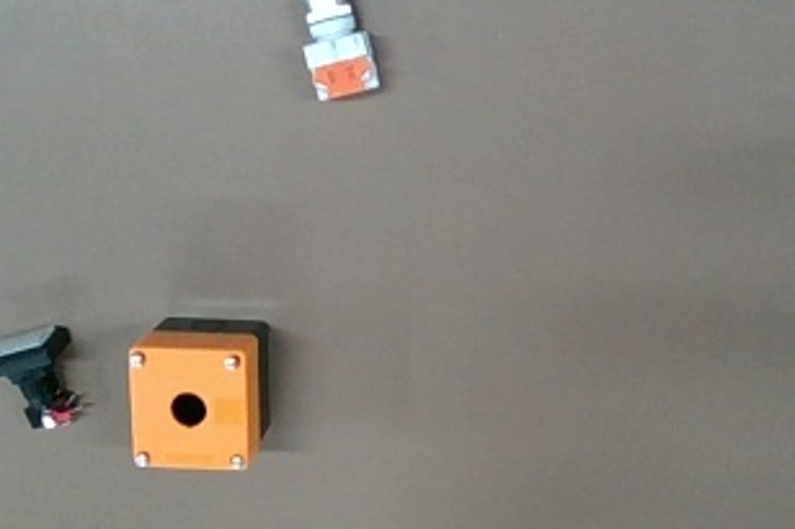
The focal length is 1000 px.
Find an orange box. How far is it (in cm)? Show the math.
Pixel: (194, 370)
Opposite edges: (130, 393), (267, 393)
Apparent size = 267 - 130 = 137 px
Physical size ≈ 8.2 cm
Distance from the camera = focal length × physical size / apparent size = 1000 × 8.2 / 137 = 59.9 cm
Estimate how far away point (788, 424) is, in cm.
65.9
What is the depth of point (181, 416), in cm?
61.2
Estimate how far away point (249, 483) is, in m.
0.677
